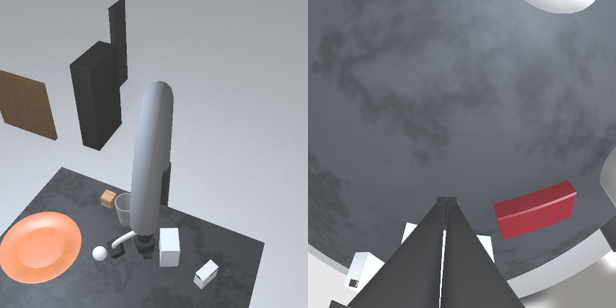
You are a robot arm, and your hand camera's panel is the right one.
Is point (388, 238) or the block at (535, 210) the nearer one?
The block at (535, 210), it seems.
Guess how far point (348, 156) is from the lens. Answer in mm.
I'd say 97 mm.
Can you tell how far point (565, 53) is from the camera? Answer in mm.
Roughly 67 mm.
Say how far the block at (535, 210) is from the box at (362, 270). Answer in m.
Looks like 0.203 m.
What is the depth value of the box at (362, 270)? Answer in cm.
It's roughly 14.1 cm from the lens.
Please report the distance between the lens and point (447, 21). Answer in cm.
6.2 cm or so.
